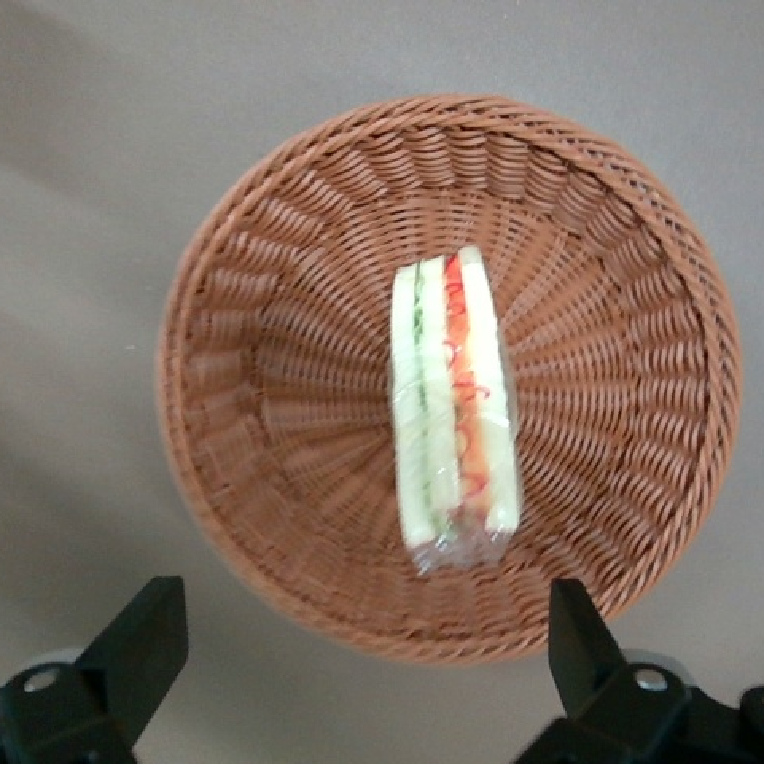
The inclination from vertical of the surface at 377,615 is 35 deg.
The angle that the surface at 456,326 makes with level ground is 41 deg.
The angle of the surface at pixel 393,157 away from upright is 29 deg.
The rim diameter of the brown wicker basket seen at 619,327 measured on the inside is 10.8in.
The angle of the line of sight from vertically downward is 14 deg.
